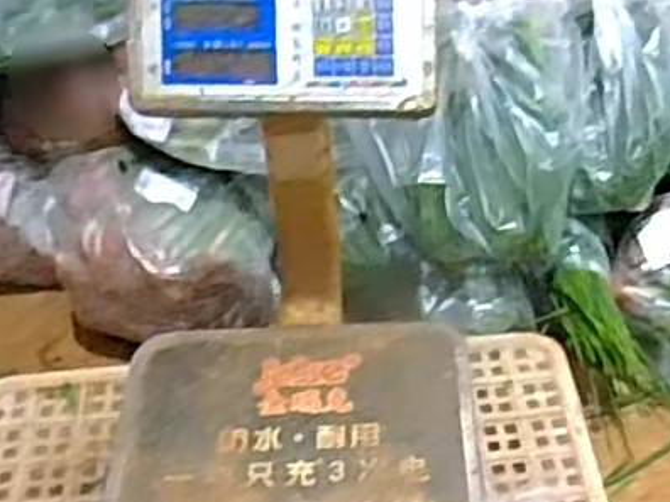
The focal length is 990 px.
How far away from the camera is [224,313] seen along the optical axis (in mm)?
1173

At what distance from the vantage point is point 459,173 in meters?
1.07

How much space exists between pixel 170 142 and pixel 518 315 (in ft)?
1.45

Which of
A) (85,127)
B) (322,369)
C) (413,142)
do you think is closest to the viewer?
(322,369)

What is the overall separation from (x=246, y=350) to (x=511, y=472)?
26.5 cm

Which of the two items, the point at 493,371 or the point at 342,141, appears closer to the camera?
the point at 493,371

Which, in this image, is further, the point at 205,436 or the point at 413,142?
the point at 413,142

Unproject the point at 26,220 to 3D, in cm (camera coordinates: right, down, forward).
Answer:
(-37.6, -3.5, 127.2)

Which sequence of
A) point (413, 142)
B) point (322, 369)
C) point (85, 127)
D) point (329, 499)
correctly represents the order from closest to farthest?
1. point (329, 499)
2. point (322, 369)
3. point (413, 142)
4. point (85, 127)

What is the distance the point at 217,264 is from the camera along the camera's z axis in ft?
3.77

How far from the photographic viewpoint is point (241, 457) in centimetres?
79.8

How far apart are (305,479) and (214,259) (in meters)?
0.43

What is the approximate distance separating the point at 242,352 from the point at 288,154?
7.05 inches

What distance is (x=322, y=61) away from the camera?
0.79 meters

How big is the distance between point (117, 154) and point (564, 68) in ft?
1.76

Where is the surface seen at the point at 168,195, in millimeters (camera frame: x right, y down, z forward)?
(-193, -64, 1198)

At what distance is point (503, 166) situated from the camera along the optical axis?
3.428 ft

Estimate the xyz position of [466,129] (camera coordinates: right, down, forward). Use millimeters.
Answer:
(142, -131, 1075)

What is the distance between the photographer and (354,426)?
0.81 meters

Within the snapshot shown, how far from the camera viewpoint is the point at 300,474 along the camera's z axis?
2.558 ft

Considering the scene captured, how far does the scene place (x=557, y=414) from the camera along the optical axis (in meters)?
0.92

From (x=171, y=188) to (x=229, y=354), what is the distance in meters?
0.38

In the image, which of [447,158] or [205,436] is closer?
[205,436]
